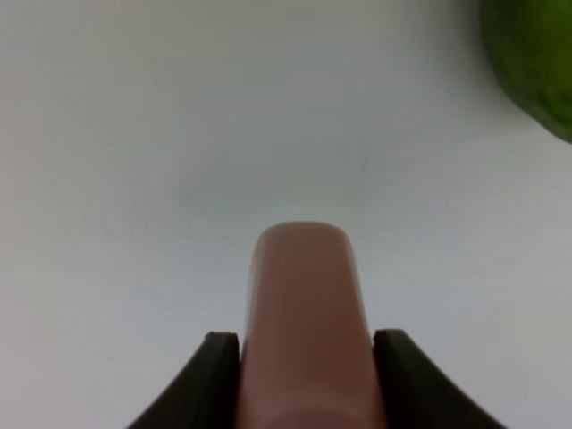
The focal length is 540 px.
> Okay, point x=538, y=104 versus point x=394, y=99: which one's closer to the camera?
point x=538, y=104
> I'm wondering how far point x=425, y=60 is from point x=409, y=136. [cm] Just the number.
2.9
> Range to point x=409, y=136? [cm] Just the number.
21.6
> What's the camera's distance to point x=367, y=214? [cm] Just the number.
22.5
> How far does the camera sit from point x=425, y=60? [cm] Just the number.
20.7
